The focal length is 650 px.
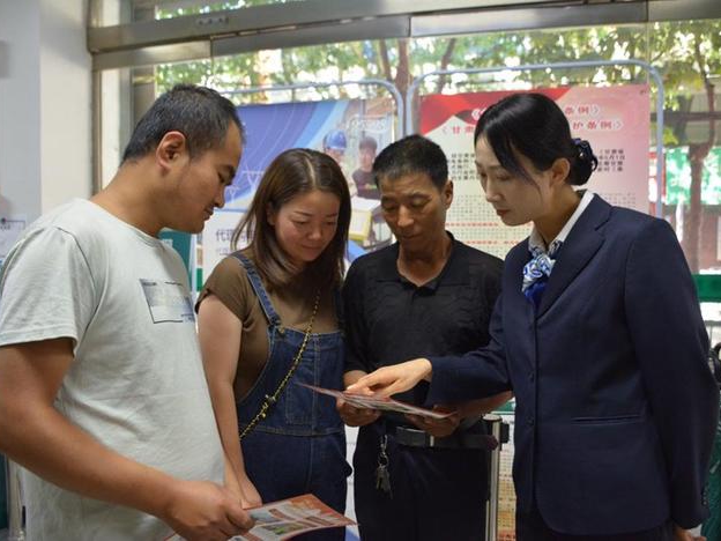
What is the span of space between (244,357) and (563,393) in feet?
2.43

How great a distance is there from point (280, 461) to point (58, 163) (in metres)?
2.52

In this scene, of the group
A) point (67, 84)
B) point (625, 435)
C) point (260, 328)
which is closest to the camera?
point (625, 435)

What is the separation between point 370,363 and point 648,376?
28.2 inches

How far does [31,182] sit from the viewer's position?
3291 millimetres

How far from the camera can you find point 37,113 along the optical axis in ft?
10.7

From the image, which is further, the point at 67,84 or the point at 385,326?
the point at 67,84

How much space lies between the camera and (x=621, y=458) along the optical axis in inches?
49.9

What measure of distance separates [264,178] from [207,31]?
192 centimetres

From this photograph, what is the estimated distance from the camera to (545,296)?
1364 mm

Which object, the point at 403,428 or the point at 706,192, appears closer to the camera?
the point at 403,428

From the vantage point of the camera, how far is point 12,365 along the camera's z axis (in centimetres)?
91

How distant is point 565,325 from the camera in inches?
51.6

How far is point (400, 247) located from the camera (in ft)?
5.96

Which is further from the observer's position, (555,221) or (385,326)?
(385,326)

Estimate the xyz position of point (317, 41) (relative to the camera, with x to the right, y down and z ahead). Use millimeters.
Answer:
(-211, -1113, 3143)

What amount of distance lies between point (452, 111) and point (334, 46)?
2.37 feet

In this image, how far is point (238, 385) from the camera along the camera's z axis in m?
1.59

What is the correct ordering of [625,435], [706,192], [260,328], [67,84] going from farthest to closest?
[67,84]
[706,192]
[260,328]
[625,435]

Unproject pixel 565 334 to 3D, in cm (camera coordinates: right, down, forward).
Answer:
(41, 13, 131)

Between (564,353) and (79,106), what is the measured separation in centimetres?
312

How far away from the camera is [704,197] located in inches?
114

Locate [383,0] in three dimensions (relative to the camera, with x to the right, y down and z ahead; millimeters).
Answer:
(104, -1247, 2995)
